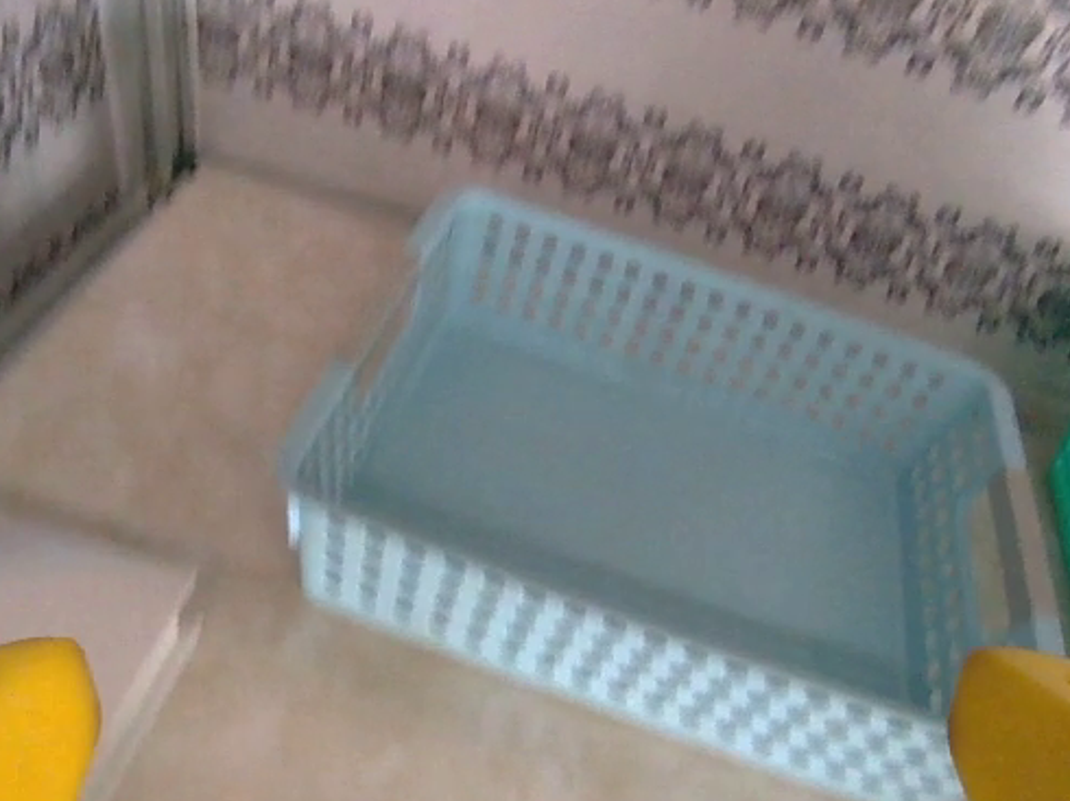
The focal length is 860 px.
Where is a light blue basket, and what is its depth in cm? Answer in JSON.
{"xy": [708, 507], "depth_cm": 43.0}
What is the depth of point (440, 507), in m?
0.398
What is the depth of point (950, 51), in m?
0.435
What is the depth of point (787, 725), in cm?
31.3
